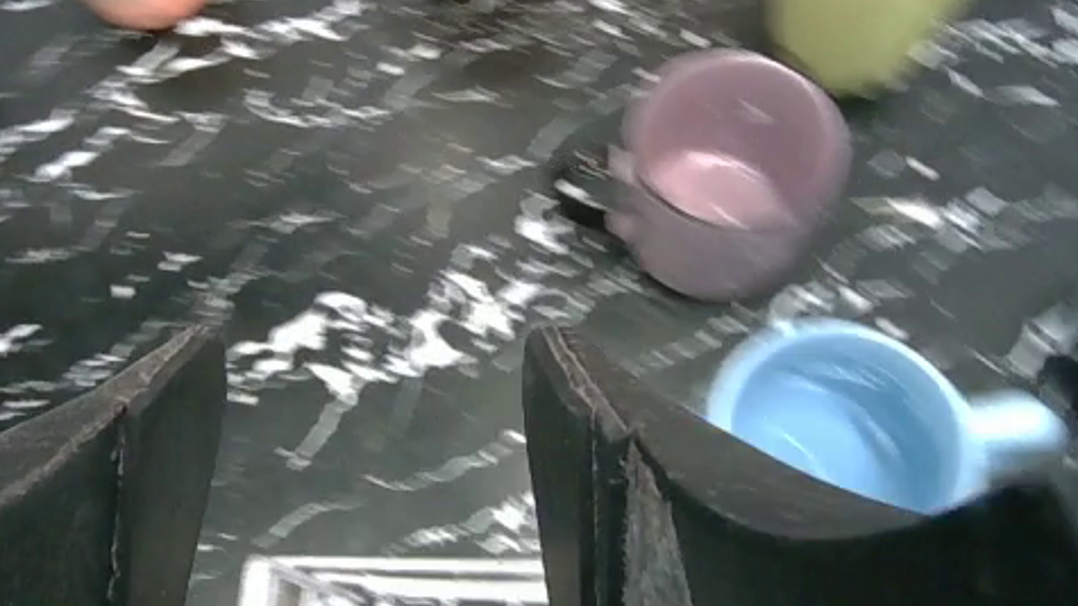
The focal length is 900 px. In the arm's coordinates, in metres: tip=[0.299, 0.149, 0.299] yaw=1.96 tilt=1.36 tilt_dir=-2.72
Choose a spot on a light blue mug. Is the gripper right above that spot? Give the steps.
Light blue mug: at (856, 414)
Going straight down, the gripper lands at: (489, 567)
Error right in the image ≈ 0.163 m
Error up in the image ≈ 0.054 m
Image right, in the arm's axes = (cos(yaw), sin(yaw)) = (cos(1.96), sin(1.96)) = (-0.379, 0.925)
Image up, in the arm's axes = (-sin(yaw), cos(yaw)) = (-0.925, -0.379)
Move = error right × image right + error up × image up = 0.163 × (-0.379, 0.925) + 0.054 × (-0.925, -0.379) = (-0.112, 0.130) m
New position = tip + move = (0.299, 0.149) + (-0.112, 0.130) = (0.187, 0.279) m
Length of the move = √((-0.112)² + 0.130²) = 0.172 m
Lined up (within 0.02 m)? 0.172 ≥ 0.02, so no
